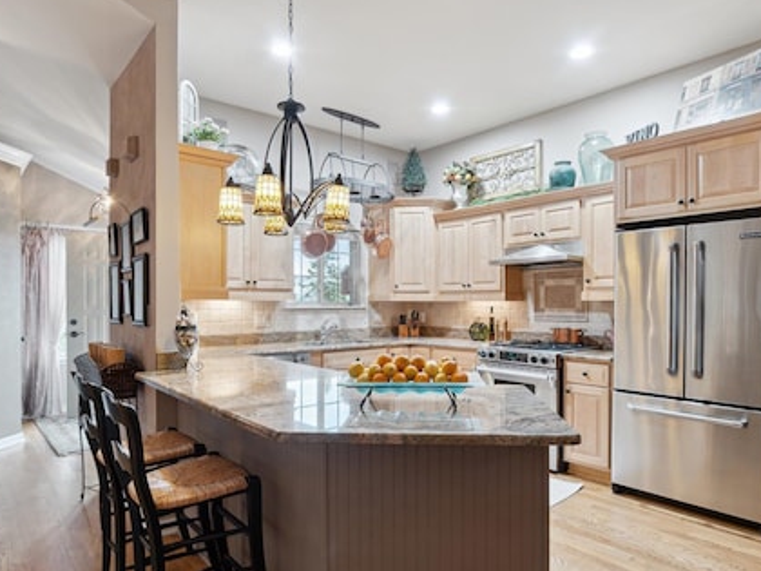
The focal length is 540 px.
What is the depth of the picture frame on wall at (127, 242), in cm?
356.2
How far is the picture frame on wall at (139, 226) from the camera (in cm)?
326.4
